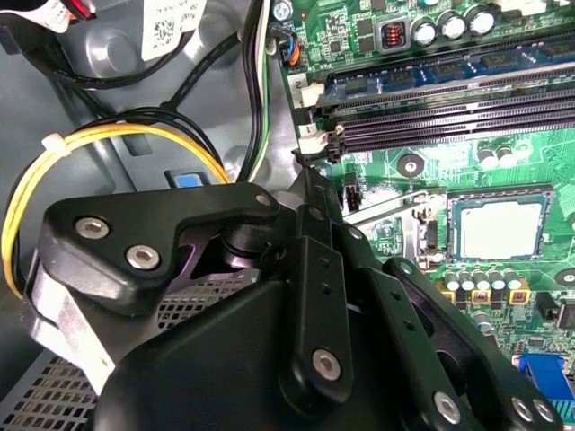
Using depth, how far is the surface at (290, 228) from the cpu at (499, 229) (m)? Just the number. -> 0.108
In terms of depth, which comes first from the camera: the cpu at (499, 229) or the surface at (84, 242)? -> surface at (84, 242)
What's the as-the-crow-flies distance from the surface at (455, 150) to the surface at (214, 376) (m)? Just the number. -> 0.139
